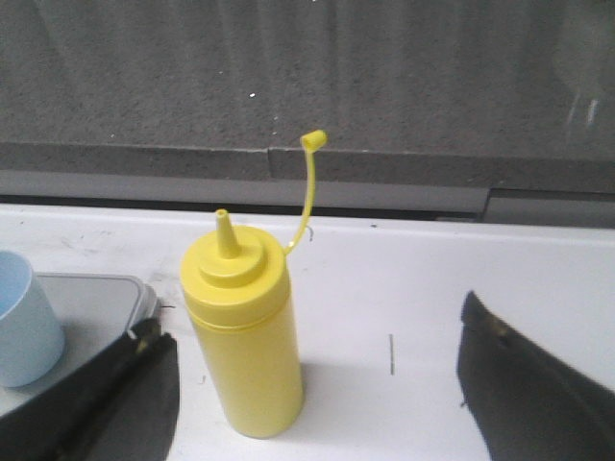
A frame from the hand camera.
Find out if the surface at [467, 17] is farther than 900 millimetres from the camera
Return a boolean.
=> false
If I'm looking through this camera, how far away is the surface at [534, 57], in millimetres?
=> about 588 millimetres
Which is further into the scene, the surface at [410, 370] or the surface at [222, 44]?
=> the surface at [222, 44]
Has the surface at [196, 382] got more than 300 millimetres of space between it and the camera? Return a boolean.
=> true
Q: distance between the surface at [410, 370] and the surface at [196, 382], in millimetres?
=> about 175 millimetres
